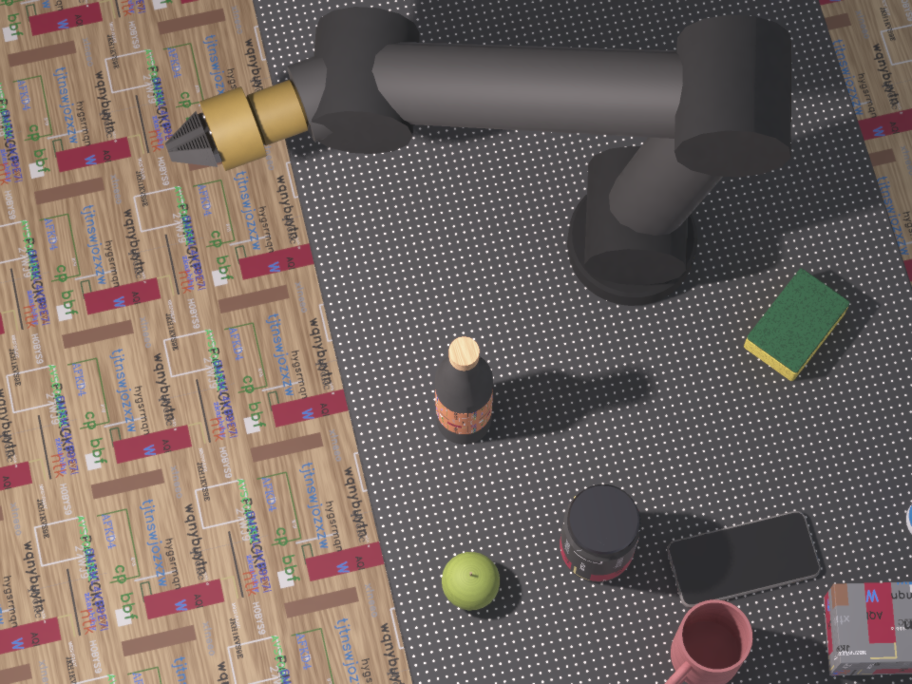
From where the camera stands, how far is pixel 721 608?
2.271 m

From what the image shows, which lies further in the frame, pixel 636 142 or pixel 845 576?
pixel 636 142

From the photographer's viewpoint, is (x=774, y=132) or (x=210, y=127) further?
(x=210, y=127)

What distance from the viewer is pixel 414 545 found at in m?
2.370

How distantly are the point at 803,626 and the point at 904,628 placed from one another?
0.387 feet

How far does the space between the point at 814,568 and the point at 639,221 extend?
0.413 metres

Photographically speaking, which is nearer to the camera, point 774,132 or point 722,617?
point 774,132

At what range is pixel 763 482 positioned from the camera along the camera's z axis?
239.2 cm

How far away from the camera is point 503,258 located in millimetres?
2474

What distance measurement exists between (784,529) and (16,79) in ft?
4.841

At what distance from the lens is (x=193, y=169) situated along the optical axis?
323.4 cm

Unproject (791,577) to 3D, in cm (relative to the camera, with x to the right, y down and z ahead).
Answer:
(35.5, 24.9, 235.0)

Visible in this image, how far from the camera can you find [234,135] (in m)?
2.267

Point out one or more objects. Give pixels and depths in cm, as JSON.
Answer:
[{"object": "phone", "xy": [744, 559], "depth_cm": 235.6}, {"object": "bottle", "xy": [464, 393], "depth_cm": 225.7}]

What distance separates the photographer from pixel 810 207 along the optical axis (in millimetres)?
2493

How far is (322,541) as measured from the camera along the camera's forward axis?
305.6 centimetres

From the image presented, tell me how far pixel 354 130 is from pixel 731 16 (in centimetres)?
43.5

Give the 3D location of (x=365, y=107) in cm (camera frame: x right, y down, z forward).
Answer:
(-9.2, -23.7, 224.8)
